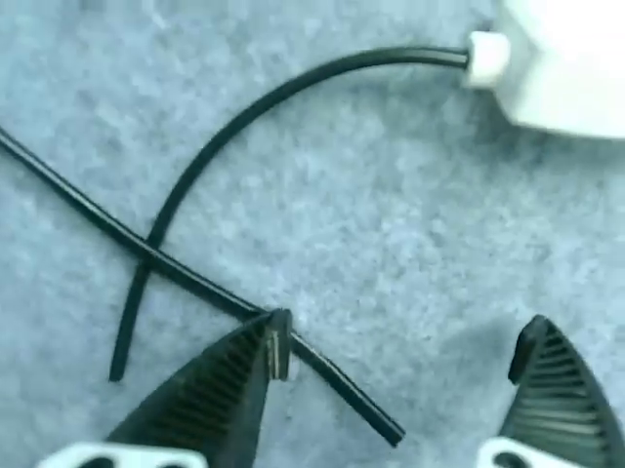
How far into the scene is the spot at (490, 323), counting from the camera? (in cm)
roughly 11.7 cm
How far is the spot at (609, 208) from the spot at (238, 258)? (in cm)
roughly 9.2 cm
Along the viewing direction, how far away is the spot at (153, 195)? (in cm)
roughly 10.2 cm
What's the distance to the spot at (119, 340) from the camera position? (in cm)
roughly 11.0 cm
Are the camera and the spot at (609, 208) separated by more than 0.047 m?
yes
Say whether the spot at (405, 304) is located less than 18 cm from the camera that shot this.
yes
